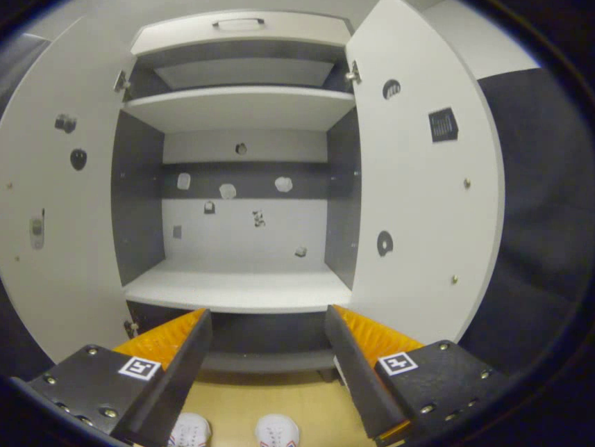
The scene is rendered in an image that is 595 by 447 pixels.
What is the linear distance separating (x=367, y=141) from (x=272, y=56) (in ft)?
1.175

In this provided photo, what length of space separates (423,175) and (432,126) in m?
0.067

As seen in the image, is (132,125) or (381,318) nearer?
(381,318)

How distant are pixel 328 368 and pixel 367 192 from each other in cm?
50.0

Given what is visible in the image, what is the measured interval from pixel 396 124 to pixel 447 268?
8.76 inches

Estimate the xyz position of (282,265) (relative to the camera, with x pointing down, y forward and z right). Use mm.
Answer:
(138, 637, -41)

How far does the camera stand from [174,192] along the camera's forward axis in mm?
590

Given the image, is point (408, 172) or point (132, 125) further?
point (132, 125)

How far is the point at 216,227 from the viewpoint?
24.57 inches

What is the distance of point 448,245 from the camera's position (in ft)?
0.626

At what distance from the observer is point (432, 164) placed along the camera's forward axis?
21.0 centimetres

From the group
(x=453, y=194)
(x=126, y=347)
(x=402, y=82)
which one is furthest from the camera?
(x=402, y=82)

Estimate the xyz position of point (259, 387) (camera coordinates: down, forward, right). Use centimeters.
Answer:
(51.1, 44.9, -8.2)

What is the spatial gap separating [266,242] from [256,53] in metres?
0.595

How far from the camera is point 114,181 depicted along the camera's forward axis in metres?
0.334

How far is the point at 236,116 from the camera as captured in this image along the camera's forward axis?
0.484 m

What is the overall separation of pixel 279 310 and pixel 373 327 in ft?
1.045

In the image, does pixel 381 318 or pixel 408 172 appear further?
pixel 381 318

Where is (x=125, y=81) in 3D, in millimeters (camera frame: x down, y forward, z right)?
(-349, 272, -352)

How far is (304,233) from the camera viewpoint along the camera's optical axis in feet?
2.173

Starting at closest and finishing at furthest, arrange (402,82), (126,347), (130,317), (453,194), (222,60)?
(126,347) → (453,194) → (402,82) → (130,317) → (222,60)

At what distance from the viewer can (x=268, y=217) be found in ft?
2.104

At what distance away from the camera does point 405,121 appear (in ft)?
0.807
